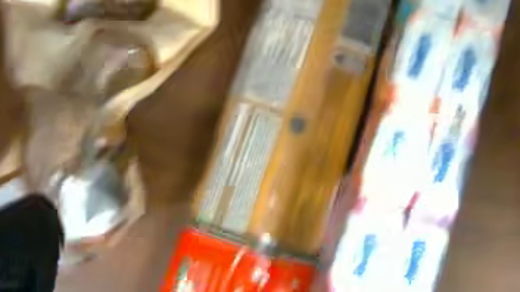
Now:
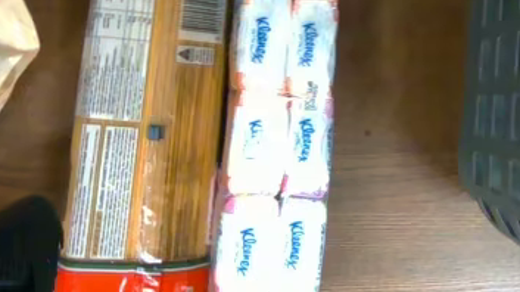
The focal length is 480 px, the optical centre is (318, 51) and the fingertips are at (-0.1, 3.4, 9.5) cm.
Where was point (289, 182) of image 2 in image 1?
[419, 200]
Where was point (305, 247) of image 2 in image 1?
[422, 269]
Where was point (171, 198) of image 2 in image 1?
[297, 190]
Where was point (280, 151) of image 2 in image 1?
[417, 167]
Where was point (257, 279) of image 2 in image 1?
[369, 287]
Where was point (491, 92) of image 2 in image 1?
out of view
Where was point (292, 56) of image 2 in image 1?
[447, 79]
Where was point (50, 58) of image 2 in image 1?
[218, 38]
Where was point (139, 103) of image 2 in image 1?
[288, 95]
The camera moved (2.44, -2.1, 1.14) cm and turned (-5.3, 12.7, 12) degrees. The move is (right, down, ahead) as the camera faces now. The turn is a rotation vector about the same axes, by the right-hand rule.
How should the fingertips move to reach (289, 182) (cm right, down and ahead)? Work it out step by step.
In image 1: (419, 200)
Lens distortion: small
With the camera's turn undone = (419, 200) rotated by (5.3, -12.7, -12) degrees = (334, 137)
Disparity in x = 334 − 289 = 45 px
Pixels from centre = 334 − 318 = 16 px
Depth = (focal length × move right − pixels from centre × move ahead) / disparity = (480 × 2.44 − 16 × 1.14) / 45 = (1171.2 − 18.24) / 45 = 1152.96 / 45 = 25.6 cm
Right of the camera = (x − centre x) × depth / focal length = (289 − 318) × 25.6 / 480 = -1.5 cm
Down from the camera = (y − centre y) × depth / focal length = (182 − 51) × 25.6 / 480 = 7.0 cm
From the fingertips = (right, down, depth) − fingertips = (-1.5, 7.0, 25.6) − (-0.1, 3.4, 9.5) = (-1.4, 3.6, 16.1) cm
Would the fingertips close on that exact spot? no
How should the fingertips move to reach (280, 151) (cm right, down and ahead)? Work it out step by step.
In image 1: (417, 167)
Lens distortion: small
With the camera's turn undone = (417, 167) rotated by (5.3, -12.7, -12) degrees = (326, 108)
Disparity in x = 326 − 280 = 46 px
Pixels from centre = 326 − 318 = 8 px
Depth = (focal length × move right − pixels from centre × move ahead) / disparity = (480 × 2.44 − 8 × 1.14) / 46 = (1171.2 − 9.12) / 46 = 1162.08 / 46 = 25.3 cm
Right of the camera = (x − centre x) × depth / focal length = (280 − 318) × 25.3 / 480 = -2.0 cm
Down from the camera = (y − centre y) × depth / focal length = (151 − 51) × 25.3 / 480 = 5.3 cm
From the fingertips = (right, down, depth) − fingertips = (-2.0, 5.3, 25.3) − (-0.1, 3.4, 9.5) = (-1.9, 1.9, 15.8) cm
Would the fingertips close on that exact spot? no
